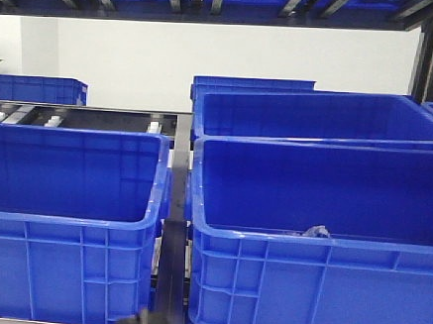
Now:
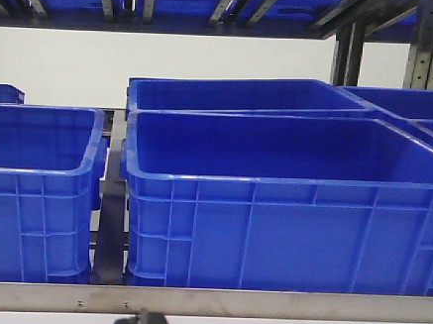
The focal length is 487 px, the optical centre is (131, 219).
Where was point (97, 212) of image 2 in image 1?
[158, 240]
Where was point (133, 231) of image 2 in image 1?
[195, 281]
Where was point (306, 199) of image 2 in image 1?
[386, 264]
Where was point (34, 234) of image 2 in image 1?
[96, 281]
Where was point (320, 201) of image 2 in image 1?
[402, 267]
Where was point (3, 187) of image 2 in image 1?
[68, 236]
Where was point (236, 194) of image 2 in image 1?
[308, 255]
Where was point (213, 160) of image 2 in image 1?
[282, 189]
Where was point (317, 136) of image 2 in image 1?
[399, 169]
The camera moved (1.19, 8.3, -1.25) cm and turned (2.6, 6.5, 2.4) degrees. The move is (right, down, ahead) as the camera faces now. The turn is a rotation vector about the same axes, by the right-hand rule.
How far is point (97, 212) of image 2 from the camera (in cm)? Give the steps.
In image 1: (158, 240)
Lens distortion: small
Corrected for the turn = (158, 240) rotated by (-2.6, -6.5, -2.4) degrees = (104, 262)
Parallax in y = 262 − 212 = 50 px
Pixels from centre = 262 − 219 = 43 px
Depth = (focal length × move down − pixels from centre × move ahead) / parallax = (487 × 8.3 − 43 × (-1.25)) / 50 = (4042.1 − (-53.75)) / 50 = 4095.85 / 50 = 81.9 cm
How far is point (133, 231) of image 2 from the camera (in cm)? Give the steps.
In image 1: (195, 281)
Lens distortion: small
Corrected for the turn = (195, 281) rotated by (-2.6, -6.5, -2.4) degrees = (143, 301)
Parallax in y = 301 − 231 = 70 px
Pixels from centre = 301 − 219 = 82 px
Depth = (focal length × move down − pixels from centre × move ahead) / parallax = (487 × 8.3 − 82 × (-1.25)) / 70 = (4042.1 − (-102.5)) / 70 = 4144.6 / 70 = 59.2 cm
